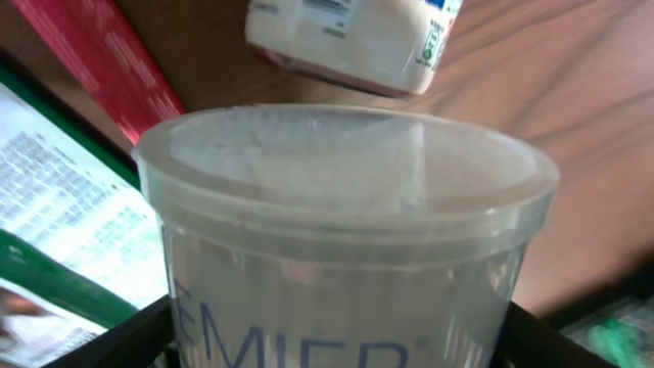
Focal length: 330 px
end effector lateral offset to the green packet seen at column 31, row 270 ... left by 13.5 cm
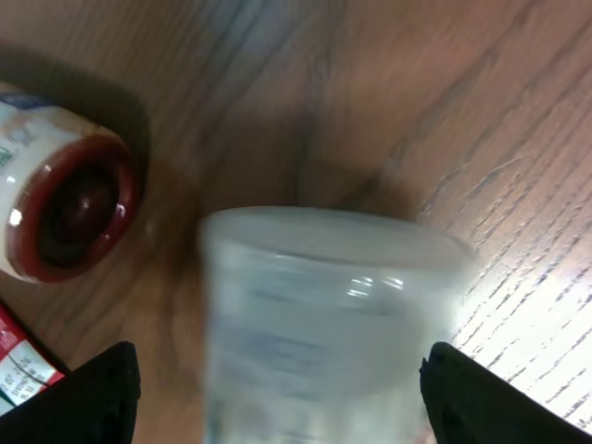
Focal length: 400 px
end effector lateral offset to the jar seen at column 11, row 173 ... left by 8.4 cm
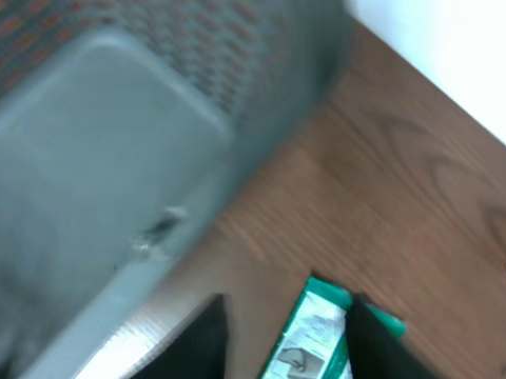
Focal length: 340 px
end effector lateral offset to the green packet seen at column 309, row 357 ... right by 2.9 cm
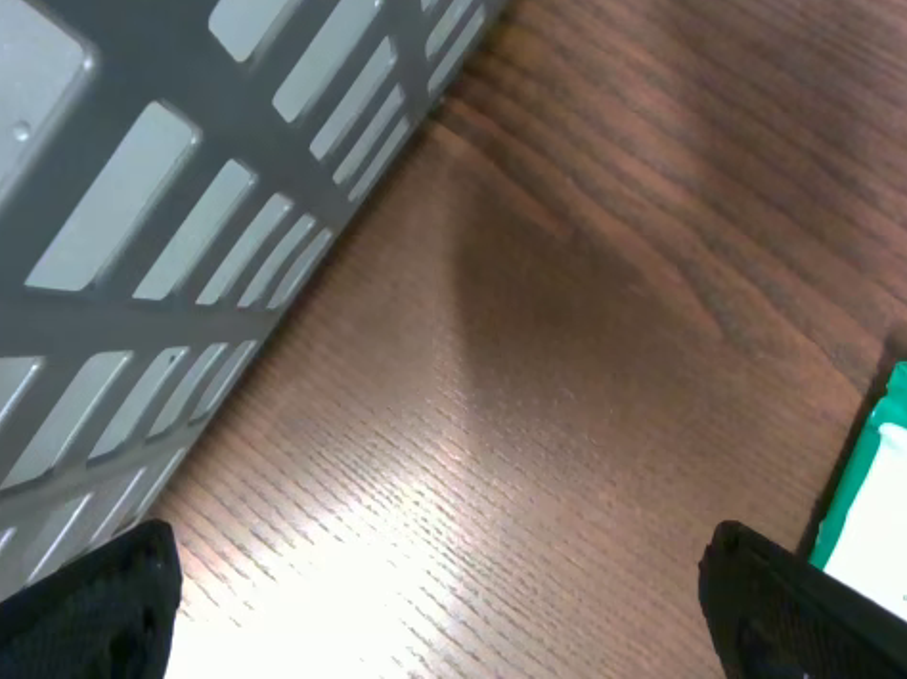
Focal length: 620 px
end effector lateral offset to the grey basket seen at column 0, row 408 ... left by 7.3 cm
